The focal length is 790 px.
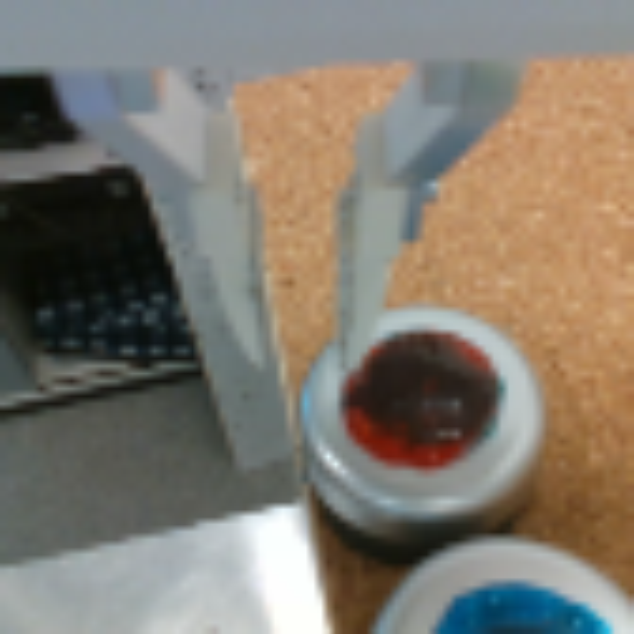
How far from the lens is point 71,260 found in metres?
1.50

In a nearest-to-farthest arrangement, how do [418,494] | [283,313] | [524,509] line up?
[418,494]
[524,509]
[283,313]

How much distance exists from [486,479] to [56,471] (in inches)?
54.12

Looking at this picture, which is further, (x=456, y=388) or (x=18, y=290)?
(x=18, y=290)

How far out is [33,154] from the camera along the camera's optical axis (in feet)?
4.33

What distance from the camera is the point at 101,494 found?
1546 millimetres

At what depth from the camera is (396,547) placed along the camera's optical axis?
212 millimetres

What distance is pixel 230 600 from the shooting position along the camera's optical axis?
2.107 feet

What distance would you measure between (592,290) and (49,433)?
51.76 inches

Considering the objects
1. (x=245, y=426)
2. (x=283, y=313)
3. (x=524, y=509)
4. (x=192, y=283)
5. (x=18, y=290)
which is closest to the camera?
(x=524, y=509)

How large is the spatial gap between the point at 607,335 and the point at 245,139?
173 millimetres

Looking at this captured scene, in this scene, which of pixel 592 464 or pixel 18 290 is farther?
pixel 18 290

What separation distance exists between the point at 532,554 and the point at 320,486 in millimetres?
58

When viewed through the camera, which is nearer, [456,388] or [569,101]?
[456,388]

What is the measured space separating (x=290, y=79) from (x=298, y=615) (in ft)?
1.42

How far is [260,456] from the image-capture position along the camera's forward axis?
1.32 meters

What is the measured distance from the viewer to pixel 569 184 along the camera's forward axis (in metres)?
0.31

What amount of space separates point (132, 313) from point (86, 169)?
374 millimetres

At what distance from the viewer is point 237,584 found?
0.65 m

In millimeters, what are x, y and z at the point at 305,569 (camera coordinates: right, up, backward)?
(-15, -206, -650)

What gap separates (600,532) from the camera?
22.8cm

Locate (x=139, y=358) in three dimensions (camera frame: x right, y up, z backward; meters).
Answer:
(-0.385, -0.085, -1.654)

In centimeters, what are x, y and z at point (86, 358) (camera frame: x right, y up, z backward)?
(-47.8, -8.2, -160.3)
